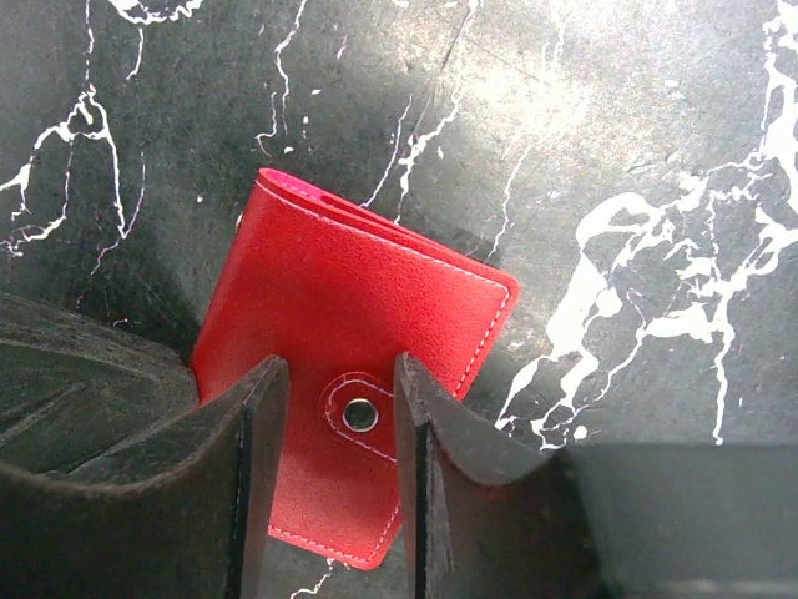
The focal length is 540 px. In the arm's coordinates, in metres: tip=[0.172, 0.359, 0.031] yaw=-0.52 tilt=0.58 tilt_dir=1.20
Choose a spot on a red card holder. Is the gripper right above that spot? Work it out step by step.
Red card holder: pixel (343, 292)
Going straight down, the gripper lands at: (337, 366)
Offset right in the image ≈ 0.002 m
Offset up in the image ≈ 0.022 m
Image right, in the arm's axes = (cos(yaw), sin(yaw)) = (cos(-0.52), sin(-0.52)) = (0.868, -0.497)
Image up, in the arm's axes = (-sin(yaw), cos(yaw)) = (0.497, 0.868)
Move = offset right · image right + offset up · image up = 0.002 · (0.868, -0.497) + 0.022 · (0.497, 0.868) = (0.013, 0.018) m
Goal = tip + move = (0.172, 0.359) + (0.013, 0.018) = (0.185, 0.377) m
Distance to move = √(0.013² + 0.018²) = 0.022 m
Lined up (within 0.02 m)? 0.022 ≥ 0.02, so no
